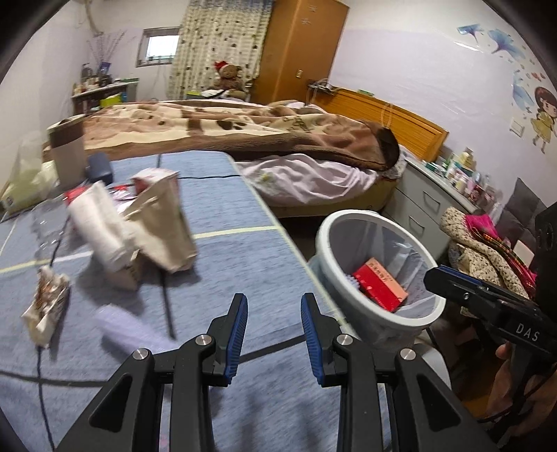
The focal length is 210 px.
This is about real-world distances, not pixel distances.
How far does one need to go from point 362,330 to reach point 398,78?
1788mm

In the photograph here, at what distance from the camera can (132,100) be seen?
1.59m

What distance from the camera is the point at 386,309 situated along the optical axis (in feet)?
1.17

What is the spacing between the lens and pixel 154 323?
0.16m

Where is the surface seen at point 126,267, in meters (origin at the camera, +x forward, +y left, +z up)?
(0.160, 0.137, -0.022)

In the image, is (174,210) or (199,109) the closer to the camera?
(174,210)

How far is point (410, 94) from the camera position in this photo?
3.344 feet

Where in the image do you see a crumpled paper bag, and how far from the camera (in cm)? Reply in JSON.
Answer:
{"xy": [163, 226], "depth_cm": 19.7}

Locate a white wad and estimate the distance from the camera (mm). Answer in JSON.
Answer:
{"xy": [100, 229], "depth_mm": 142}

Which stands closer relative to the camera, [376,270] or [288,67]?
[376,270]

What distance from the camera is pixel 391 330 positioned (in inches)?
8.48

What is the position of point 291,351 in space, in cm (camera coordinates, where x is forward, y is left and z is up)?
(17.4, -1.4, -9.6)

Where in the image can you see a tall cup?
(67, 153)

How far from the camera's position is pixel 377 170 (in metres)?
0.82

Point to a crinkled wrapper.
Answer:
[46, 306]

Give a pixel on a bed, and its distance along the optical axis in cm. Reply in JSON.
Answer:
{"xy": [243, 132], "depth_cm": 80.6}

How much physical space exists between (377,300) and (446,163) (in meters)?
1.12

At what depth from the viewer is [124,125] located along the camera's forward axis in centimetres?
68.9

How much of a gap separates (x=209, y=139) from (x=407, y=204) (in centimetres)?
88.2

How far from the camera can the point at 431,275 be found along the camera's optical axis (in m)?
0.13

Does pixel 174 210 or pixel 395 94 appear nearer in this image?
pixel 174 210

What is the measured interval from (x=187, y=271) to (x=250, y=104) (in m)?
1.68
